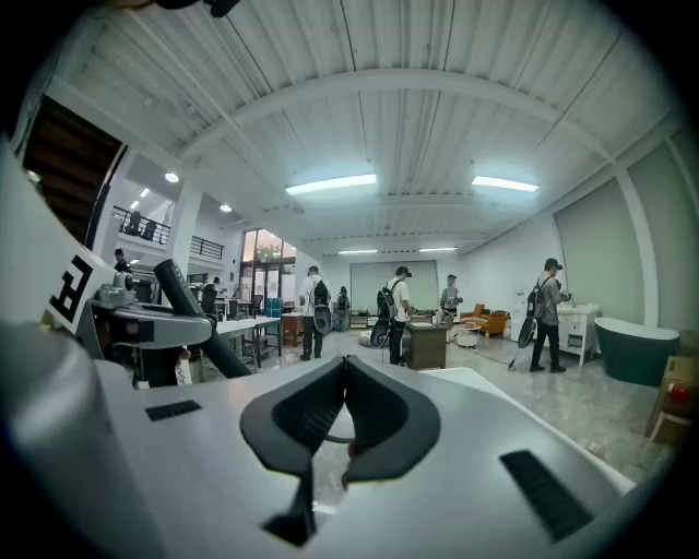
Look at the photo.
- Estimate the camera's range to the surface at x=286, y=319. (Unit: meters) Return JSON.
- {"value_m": 3.891}
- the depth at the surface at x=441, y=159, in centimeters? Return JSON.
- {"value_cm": 175.8}
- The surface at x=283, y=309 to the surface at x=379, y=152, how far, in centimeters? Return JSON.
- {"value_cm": 637.7}
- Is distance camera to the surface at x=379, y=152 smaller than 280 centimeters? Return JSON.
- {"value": true}
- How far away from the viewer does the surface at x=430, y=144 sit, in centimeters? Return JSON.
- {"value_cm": 154.4}
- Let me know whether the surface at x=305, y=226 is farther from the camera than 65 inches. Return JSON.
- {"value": true}
